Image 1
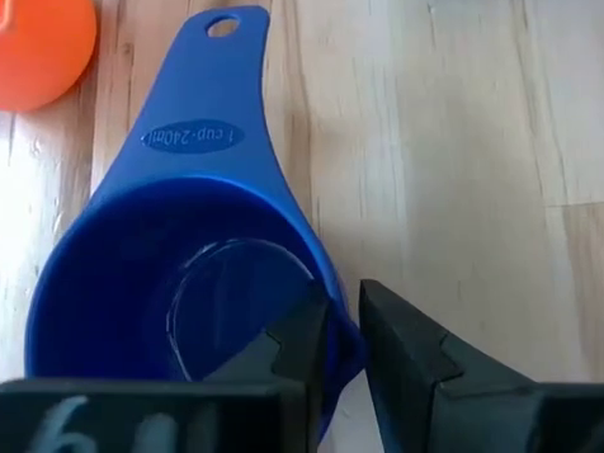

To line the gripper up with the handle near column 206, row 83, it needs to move 4.1 cm to the left.
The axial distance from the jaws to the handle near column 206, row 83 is 3.2 cm.
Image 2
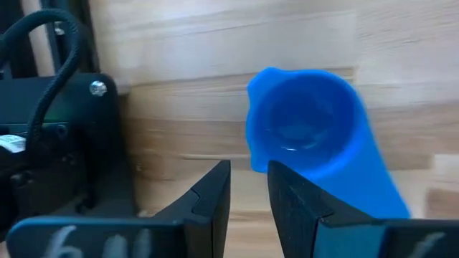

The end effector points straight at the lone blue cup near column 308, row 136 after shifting 3.8 cm to the right and 0.3 cm up.
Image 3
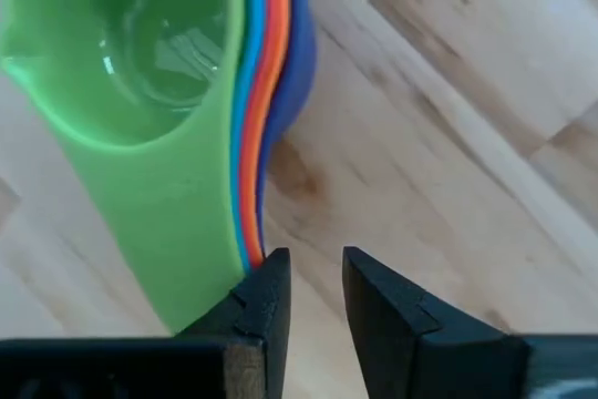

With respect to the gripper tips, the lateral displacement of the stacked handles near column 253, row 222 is 1.9 cm to the left.
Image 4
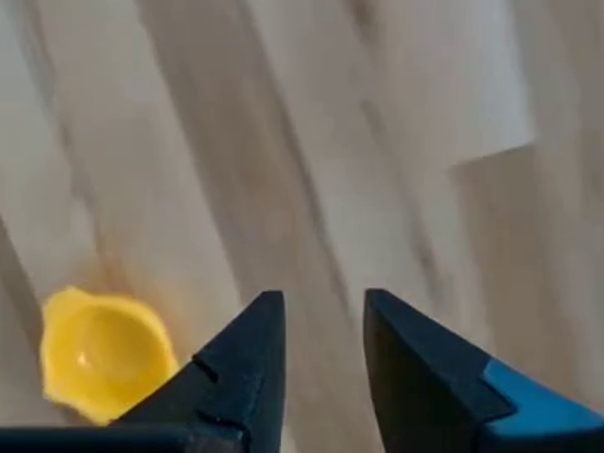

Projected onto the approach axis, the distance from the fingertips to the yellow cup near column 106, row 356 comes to 10.1 cm.
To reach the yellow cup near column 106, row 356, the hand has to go left.
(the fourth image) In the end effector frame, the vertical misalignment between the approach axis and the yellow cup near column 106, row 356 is 8.1 cm down.
